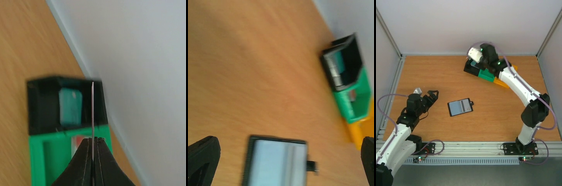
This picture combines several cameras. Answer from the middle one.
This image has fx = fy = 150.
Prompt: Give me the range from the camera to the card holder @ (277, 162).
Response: About 10.1 inches.

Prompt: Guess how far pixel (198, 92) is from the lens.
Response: It's 7.5 inches away.

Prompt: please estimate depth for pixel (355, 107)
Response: Maybe 20.2 inches.

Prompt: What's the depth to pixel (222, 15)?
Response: Pixel (222, 15) sits about 8.9 inches away.

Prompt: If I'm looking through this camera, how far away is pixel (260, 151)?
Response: Around 9.3 inches.

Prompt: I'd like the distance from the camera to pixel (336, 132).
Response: Roughly 18.0 inches from the viewpoint.

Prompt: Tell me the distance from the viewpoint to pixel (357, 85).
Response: About 17.1 inches.

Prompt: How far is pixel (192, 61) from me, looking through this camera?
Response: The depth is 7.5 inches.

